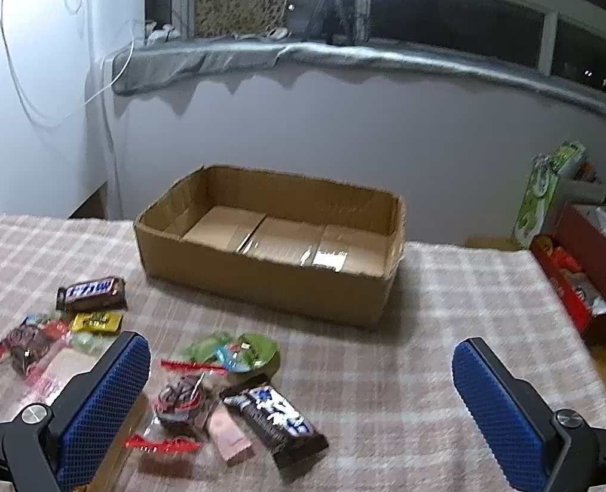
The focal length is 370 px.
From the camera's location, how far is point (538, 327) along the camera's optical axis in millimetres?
322

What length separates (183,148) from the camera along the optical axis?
0.817 metres

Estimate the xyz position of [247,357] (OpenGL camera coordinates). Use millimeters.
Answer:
(-43, -86, -275)

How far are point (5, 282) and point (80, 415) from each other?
16.14 inches

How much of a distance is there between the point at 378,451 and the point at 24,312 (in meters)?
0.363

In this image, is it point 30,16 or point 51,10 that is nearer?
point 30,16

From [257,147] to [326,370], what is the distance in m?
0.627

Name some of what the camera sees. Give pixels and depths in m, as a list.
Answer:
- open cardboard box [271,237]: 0.436 m

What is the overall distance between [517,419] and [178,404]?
0.211 meters

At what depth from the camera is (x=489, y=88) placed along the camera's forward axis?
70.5 cm

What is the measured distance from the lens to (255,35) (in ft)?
3.387

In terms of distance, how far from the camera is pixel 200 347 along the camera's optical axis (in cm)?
29.6

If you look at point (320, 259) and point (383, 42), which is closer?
point (320, 259)

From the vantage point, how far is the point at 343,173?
836 millimetres

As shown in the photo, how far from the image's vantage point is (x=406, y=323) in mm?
334

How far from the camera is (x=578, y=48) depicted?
119.7 centimetres

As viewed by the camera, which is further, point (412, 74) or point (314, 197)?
point (412, 74)

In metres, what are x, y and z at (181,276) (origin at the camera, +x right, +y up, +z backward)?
(-0.120, -0.030, -0.351)
